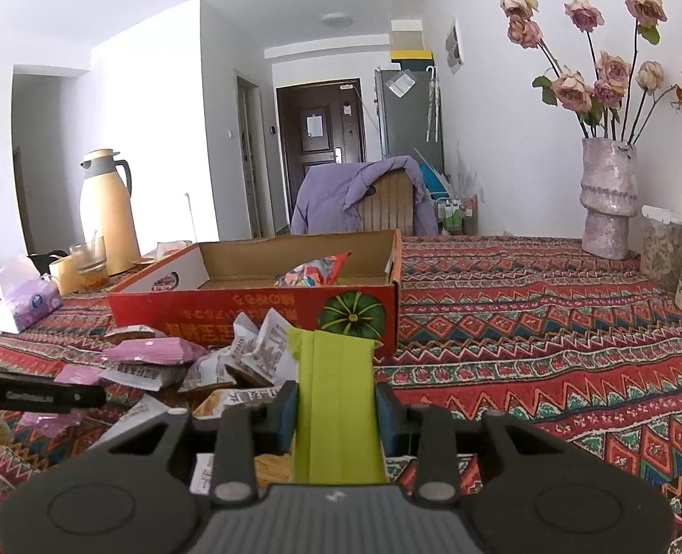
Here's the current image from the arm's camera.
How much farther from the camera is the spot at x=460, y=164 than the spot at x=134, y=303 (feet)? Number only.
6.5
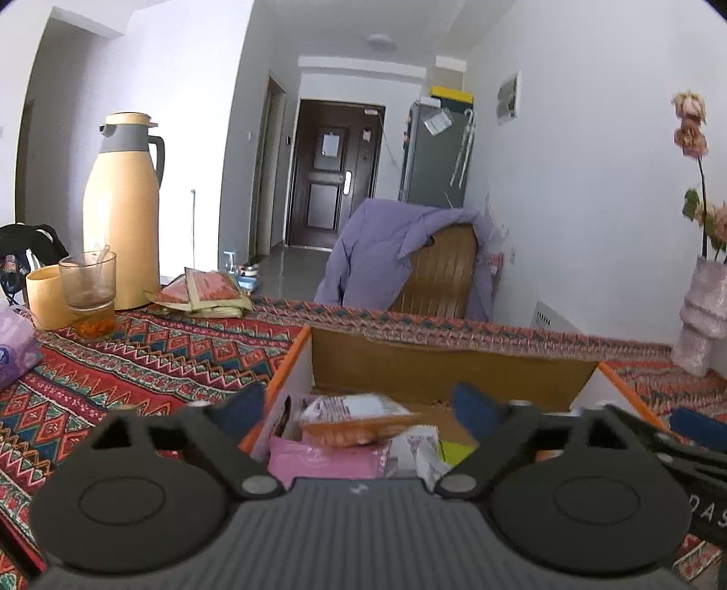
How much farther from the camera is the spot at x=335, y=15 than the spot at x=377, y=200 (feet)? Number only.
4.1
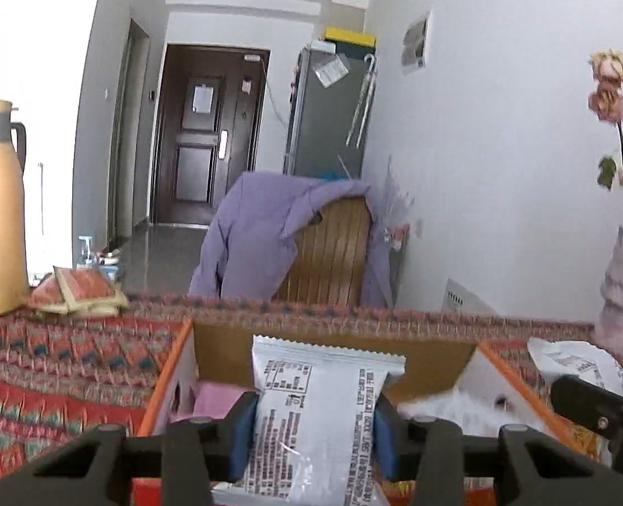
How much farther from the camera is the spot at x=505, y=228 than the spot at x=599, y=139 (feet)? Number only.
1.4
